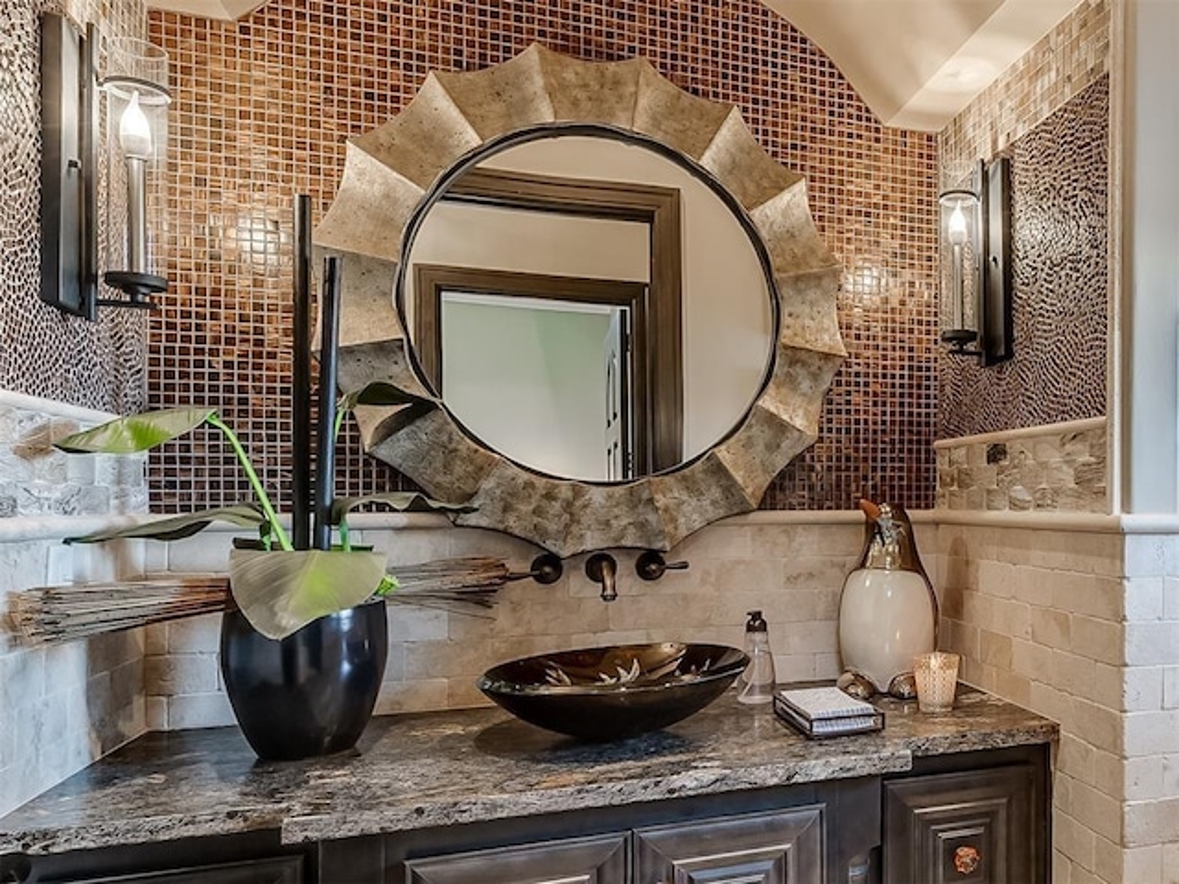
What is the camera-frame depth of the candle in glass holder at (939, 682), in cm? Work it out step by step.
Opposite edges: (936, 651), (936, 713)
Physical size parallel to the image plane ≈ 13.0 cm
Size in the image = 713 − 651 = 62 px
Focal length ≈ 810 px
Depth = focal length × physical size ÷ size in the image = 810 × 13.0 ÷ 62 = 169.8 cm
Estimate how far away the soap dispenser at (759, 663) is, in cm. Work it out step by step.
Opposite edges: (762, 611), (752, 705)
Physical size parallel to the image plane ≈ 20.9 cm
Size in the image = √((762 − 752)² + (705 − 611)²) = 95 px
Depth = focal length × physical size ÷ size in the image = 810 × 20.9 ÷ 95 = 178.2 cm
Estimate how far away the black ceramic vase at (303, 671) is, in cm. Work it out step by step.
Opposite edges: (218, 665), (387, 665)
Physical size parallel to the image plane ≈ 28.4 cm
Size in the image = 387 − 218 = 169 px
Depth = focal length × physical size ÷ size in the image = 810 × 28.4 ÷ 169 = 136.1 cm
